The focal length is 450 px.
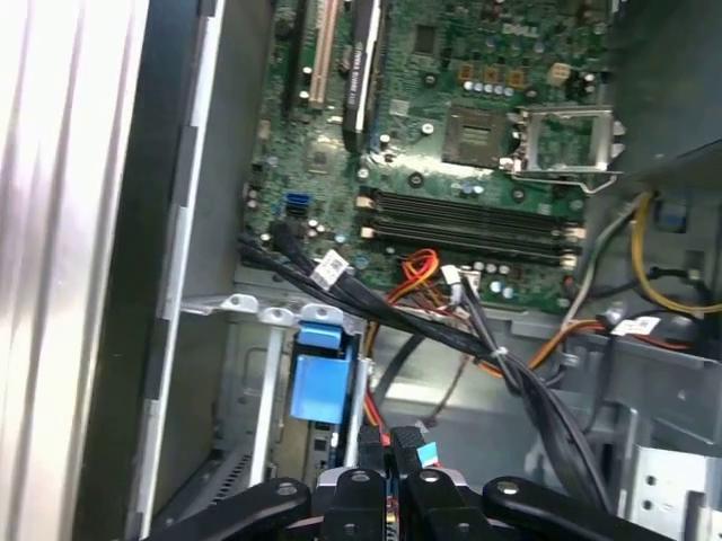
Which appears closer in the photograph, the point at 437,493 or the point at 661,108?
the point at 437,493

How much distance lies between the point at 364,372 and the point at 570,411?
0.449ft

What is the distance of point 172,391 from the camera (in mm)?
235

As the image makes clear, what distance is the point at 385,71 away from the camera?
1.081ft

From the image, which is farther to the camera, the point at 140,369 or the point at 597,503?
the point at 597,503

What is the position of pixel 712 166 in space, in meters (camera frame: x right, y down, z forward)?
(0.200, -0.062, 0.250)

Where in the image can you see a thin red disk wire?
[375,419]

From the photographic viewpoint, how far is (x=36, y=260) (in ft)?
1.14

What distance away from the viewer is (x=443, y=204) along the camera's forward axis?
0.32 m

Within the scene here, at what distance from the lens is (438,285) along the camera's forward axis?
0.914 ft

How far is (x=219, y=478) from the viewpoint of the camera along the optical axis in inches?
11.05

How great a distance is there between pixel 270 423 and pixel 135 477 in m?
0.05

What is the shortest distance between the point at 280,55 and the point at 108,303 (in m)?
0.24

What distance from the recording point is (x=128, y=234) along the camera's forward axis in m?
0.17

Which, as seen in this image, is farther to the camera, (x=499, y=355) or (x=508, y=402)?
(x=508, y=402)

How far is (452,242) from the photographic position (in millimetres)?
312

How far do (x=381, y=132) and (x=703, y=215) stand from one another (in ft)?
0.82

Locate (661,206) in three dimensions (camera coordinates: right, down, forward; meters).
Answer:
(0.228, -0.052, 0.334)
